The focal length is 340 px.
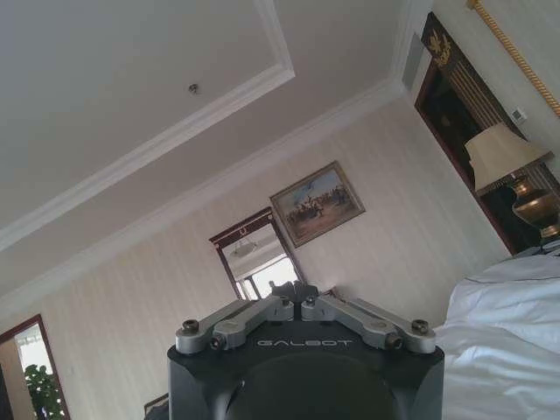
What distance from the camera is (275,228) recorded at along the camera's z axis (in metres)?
3.52

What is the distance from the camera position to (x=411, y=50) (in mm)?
2880

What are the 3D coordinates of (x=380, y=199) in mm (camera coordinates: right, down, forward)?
(1026, -121, 3386)

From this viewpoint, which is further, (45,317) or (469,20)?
(45,317)

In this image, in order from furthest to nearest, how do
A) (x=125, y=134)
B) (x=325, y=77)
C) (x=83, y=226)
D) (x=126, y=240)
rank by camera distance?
1. (x=126, y=240)
2. (x=83, y=226)
3. (x=325, y=77)
4. (x=125, y=134)

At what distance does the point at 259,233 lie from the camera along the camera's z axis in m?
3.55

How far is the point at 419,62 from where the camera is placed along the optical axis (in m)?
2.90

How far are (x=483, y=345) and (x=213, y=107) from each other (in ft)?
8.10

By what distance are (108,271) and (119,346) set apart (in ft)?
2.73

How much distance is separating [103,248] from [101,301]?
0.59m

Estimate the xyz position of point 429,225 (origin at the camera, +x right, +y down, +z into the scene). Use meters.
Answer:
(1.455, 0.125, 3.251)

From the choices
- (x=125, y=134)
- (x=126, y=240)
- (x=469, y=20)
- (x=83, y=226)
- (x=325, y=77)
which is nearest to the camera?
(x=469, y=20)

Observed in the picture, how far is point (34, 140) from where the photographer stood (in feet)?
7.36

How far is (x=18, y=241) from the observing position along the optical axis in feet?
10.04

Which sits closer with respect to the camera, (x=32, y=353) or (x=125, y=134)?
(x=125, y=134)

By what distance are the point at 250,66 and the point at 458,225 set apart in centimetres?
233.6

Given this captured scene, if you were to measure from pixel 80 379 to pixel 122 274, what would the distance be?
4.035ft

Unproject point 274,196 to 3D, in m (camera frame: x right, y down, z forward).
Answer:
(-0.020, -0.165, 3.607)

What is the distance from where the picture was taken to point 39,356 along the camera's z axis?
13.018 feet

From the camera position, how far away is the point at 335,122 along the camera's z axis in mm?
3601

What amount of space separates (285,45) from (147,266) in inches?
107.22

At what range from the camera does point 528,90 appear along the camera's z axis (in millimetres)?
1867

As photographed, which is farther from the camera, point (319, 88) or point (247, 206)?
point (247, 206)
